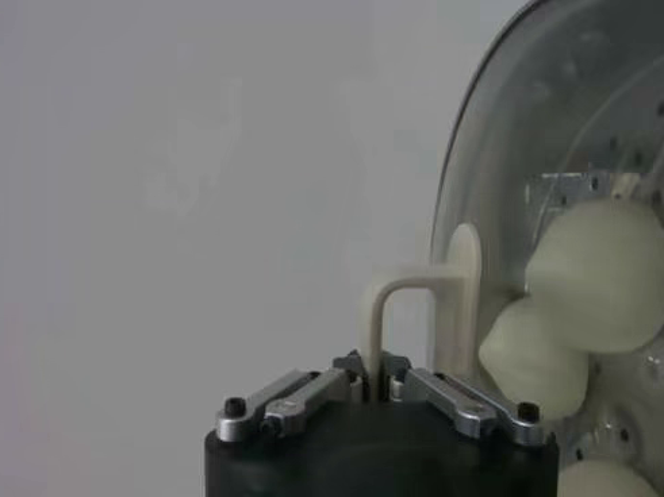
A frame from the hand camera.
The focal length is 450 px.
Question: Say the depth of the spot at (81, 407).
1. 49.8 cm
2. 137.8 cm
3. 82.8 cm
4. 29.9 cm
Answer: 1

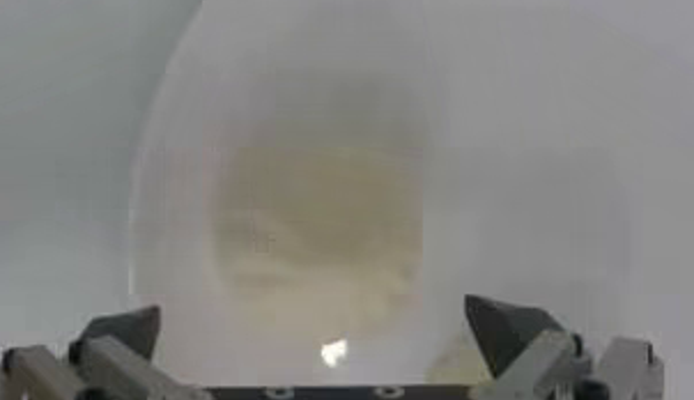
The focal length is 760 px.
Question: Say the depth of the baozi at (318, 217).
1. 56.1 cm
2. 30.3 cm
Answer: 2

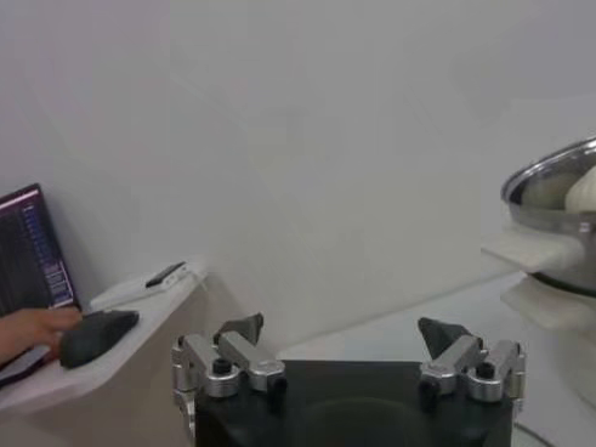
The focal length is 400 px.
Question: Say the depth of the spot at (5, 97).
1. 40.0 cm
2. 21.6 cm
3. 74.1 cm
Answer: 3

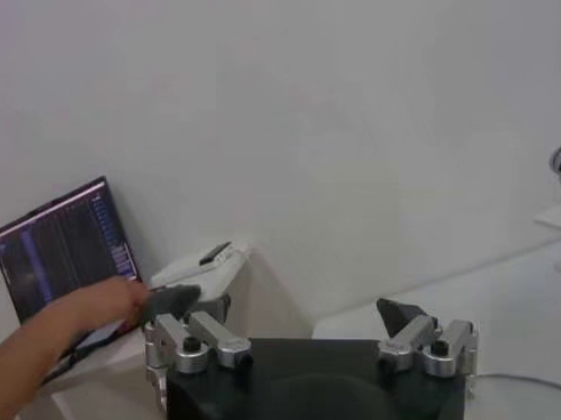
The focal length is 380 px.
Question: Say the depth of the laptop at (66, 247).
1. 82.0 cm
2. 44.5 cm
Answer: 1

